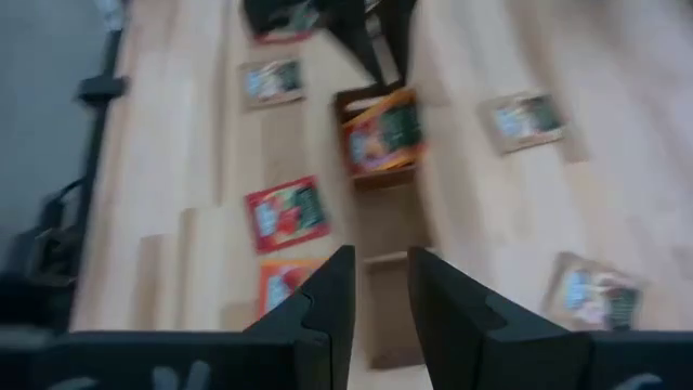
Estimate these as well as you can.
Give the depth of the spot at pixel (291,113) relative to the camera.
40.4 cm

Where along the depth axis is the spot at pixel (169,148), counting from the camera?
39.6 cm

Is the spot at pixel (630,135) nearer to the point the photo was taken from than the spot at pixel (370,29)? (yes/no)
No

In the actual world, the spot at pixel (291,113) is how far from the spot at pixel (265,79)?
5.9 cm

